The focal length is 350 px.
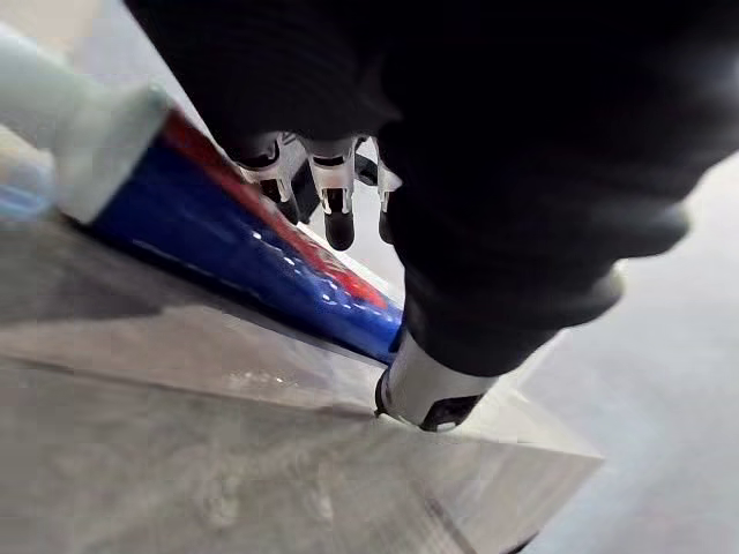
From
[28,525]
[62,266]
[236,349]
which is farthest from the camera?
[236,349]

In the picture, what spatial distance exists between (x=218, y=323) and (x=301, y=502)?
51 millimetres

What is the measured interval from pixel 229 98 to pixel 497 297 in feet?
0.221

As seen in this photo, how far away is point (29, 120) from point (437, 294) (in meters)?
0.090

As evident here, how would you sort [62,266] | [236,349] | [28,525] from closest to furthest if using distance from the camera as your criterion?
1. [28,525]
2. [62,266]
3. [236,349]

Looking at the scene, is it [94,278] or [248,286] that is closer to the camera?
[94,278]

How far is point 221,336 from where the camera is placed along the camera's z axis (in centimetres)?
9.1

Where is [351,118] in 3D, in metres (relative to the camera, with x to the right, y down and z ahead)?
(-0.006, -0.034, 0.070)

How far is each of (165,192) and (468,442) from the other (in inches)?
6.88

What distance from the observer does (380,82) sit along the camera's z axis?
0.055 metres

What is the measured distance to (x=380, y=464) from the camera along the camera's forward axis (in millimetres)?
125

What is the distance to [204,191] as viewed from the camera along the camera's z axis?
8.5 centimetres

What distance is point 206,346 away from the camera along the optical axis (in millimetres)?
81

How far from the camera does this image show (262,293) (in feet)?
0.364

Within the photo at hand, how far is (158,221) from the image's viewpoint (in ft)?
0.269

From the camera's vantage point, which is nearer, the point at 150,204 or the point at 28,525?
the point at 28,525

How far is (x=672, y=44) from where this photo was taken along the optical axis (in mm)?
38

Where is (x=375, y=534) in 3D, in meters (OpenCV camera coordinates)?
(-0.001, 0.090, 0.128)

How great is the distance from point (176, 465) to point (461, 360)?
0.057 m

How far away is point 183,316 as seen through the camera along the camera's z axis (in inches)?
3.39

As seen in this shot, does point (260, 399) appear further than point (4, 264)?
Yes

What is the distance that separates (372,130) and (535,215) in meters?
0.038

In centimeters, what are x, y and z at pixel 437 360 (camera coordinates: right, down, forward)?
(1.3, 1.6, 7.8)
